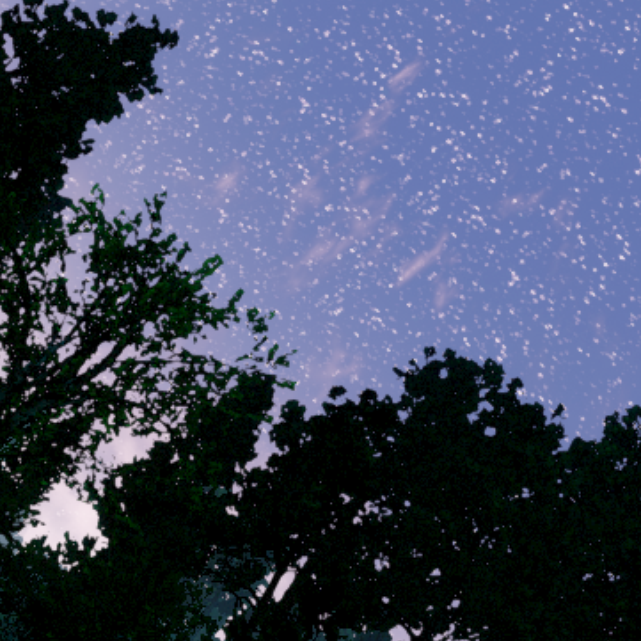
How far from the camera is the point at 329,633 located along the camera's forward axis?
67.7 ft

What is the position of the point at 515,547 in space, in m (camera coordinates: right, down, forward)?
(13.58, 16.38, 43.63)

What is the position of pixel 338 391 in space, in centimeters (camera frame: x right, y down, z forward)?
(70, 390, 3175)

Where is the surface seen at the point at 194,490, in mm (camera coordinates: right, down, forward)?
(-6678, 8776, 28680)

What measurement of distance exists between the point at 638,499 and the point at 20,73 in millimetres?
65772

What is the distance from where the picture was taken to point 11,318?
69.4ft

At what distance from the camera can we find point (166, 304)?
2400cm

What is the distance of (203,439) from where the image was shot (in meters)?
59.3

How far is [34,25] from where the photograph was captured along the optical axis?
116 feet

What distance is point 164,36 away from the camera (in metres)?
46.6

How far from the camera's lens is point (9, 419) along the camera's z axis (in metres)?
21.0

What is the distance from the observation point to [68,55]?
37.6m

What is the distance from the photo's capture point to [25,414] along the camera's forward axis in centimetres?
2314
